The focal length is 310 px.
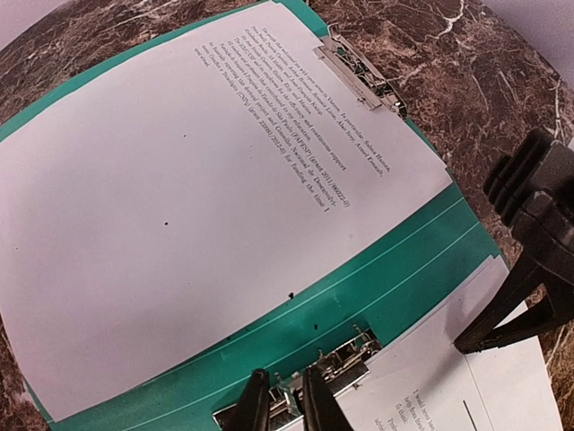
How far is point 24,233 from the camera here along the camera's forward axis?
0.523ft

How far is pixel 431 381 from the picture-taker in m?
0.146

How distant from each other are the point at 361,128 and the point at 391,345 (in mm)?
138

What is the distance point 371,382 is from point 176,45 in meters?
0.271

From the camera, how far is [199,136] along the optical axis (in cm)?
18.8

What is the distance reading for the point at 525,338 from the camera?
12.5 centimetres

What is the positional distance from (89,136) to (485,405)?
326 millimetres

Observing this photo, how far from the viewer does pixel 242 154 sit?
0.609 feet

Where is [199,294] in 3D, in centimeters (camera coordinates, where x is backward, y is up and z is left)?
(-15.9, -4.2, 4.3)

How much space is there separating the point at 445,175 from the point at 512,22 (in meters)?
0.324

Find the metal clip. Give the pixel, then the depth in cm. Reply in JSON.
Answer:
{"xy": [359, 355], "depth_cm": 14.7}

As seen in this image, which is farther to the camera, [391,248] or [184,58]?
[184,58]

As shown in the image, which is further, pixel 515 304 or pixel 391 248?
pixel 391 248

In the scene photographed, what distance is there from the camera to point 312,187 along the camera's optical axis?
0.592ft

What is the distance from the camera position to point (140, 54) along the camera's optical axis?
20.8 cm

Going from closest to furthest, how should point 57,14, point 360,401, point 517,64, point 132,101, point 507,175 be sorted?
1. point 507,175
2. point 360,401
3. point 132,101
4. point 57,14
5. point 517,64

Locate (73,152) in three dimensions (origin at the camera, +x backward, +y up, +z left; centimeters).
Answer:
(-17.9, 4.5, 14.3)

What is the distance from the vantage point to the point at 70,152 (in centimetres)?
17.9
